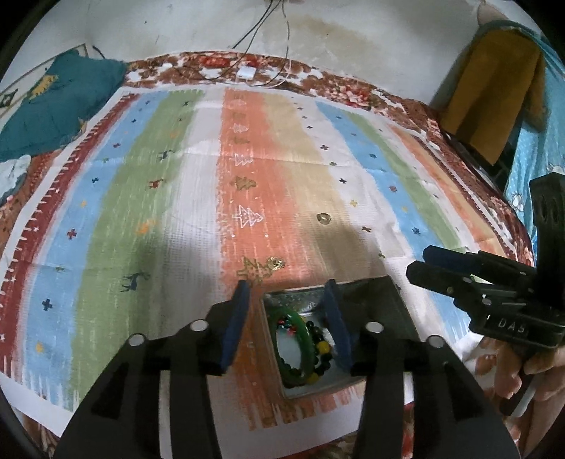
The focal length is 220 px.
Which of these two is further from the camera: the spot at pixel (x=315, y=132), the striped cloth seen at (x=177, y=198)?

The spot at pixel (x=315, y=132)

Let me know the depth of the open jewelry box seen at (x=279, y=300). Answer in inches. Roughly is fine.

7 in

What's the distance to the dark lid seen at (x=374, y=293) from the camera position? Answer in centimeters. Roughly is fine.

22 cm

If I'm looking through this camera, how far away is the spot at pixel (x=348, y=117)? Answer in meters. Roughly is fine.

0.67 m

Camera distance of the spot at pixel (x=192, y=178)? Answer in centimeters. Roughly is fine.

31 cm

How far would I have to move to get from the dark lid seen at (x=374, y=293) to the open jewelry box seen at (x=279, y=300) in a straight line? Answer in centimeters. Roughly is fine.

11 cm

